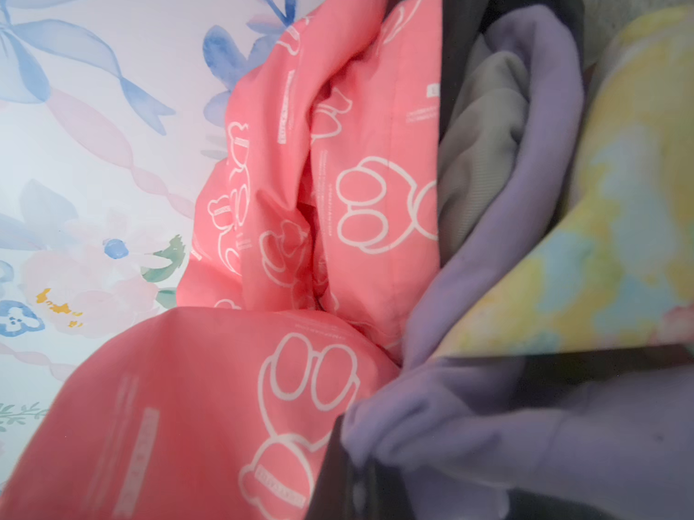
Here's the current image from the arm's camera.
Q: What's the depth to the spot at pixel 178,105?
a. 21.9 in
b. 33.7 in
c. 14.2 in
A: c
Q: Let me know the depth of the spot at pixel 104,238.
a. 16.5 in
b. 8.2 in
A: a
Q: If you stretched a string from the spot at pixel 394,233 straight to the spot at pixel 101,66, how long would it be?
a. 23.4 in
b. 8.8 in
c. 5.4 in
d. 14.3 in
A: d
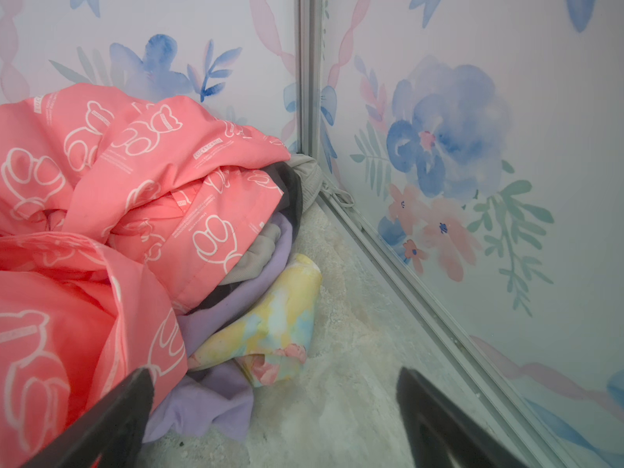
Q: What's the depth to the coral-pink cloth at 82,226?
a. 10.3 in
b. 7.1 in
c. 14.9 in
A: b
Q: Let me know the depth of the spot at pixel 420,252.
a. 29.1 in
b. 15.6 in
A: b
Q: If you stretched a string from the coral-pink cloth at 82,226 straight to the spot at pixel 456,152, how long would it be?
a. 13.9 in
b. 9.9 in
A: a
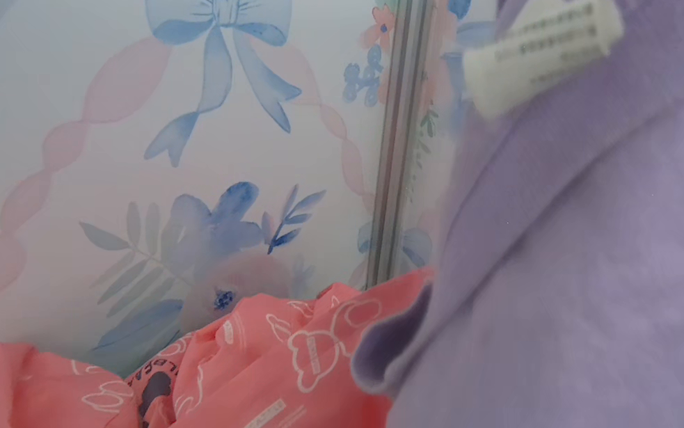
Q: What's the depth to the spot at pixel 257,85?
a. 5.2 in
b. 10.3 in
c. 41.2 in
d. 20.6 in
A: d
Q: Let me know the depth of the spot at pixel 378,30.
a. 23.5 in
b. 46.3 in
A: a
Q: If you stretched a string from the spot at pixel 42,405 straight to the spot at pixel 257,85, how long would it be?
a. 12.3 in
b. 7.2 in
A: a
